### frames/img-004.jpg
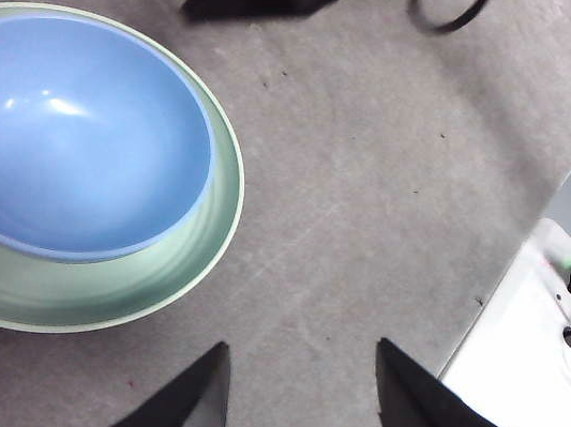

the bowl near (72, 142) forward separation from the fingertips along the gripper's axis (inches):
7.3
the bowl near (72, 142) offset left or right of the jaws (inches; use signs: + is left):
5.5
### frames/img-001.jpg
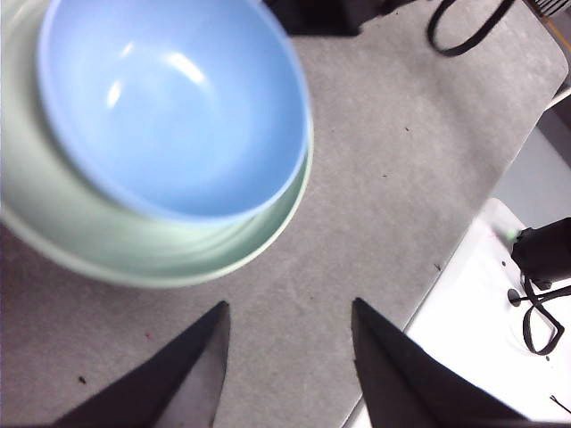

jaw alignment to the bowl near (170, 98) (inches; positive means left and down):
(3.2, -1.9)
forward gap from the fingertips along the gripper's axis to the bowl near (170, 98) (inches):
6.9
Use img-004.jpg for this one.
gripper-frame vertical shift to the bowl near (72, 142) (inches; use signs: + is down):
-0.9
